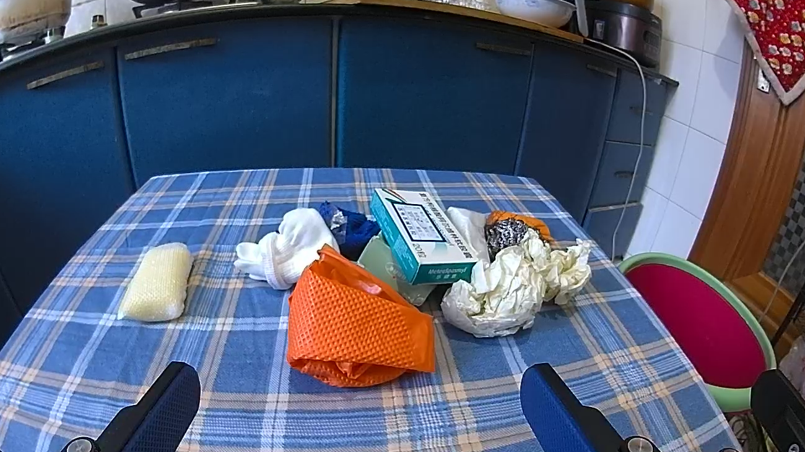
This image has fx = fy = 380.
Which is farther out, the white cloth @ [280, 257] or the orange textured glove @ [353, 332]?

the white cloth

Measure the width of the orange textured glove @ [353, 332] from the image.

~8.0 centimetres

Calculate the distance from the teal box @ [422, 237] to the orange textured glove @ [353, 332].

~9.0 centimetres

